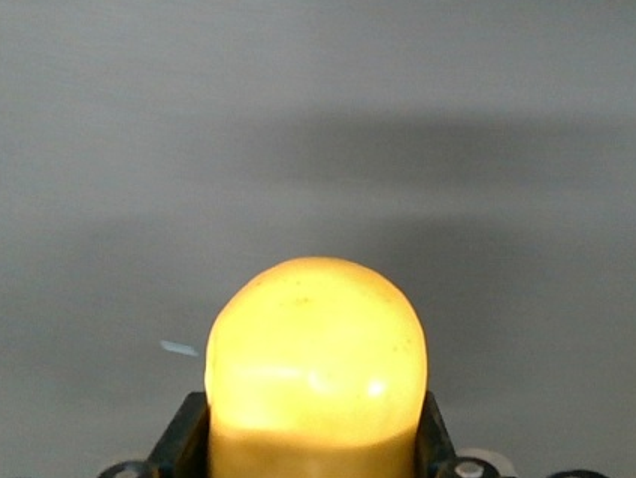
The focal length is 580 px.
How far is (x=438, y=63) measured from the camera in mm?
243

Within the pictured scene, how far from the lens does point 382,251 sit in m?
0.269

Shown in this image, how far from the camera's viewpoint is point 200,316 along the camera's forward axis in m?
0.277

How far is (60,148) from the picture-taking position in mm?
251

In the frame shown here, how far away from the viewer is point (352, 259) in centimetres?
26.9

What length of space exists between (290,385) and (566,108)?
0.187 m

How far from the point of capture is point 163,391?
289 millimetres

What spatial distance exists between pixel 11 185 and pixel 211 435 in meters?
0.166

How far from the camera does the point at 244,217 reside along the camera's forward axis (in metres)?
0.262

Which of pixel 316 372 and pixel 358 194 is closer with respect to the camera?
pixel 316 372

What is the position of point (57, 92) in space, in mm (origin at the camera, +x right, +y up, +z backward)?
(-107, 61, -244)

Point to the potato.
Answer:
(314,414)

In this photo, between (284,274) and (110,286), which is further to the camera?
(110,286)

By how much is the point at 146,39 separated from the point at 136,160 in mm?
50

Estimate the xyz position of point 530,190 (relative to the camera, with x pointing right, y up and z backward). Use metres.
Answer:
(0.097, 0.022, -0.261)

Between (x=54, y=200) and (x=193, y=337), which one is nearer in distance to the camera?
(x=54, y=200)

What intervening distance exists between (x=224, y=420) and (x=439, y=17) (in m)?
0.181

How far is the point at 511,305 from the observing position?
0.914ft
